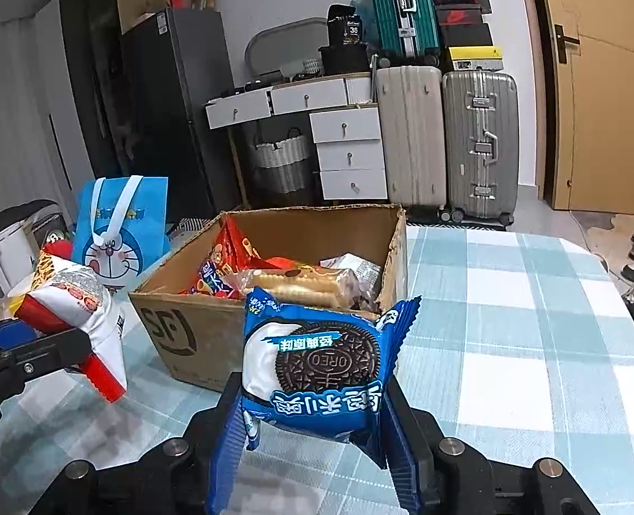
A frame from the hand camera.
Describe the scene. A gripper holds a packaged snack above a table with a checked cloth, where an open cardboard box holds more snacks. Another gripper on the left holds a red and white packet near a blue bag. Behind the table are suitcases, a white desk with drawers, a dark cabinet or fridge and a wooden door.
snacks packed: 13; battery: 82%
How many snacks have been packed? 13 snacks
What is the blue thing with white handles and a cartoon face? It is a blue bag with a cartoon cat face on it.
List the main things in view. Snack packs, cardboard box, gift bag, suitcases, drawers, tablecloth, gripper
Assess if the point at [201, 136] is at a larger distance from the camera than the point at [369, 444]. Yes.
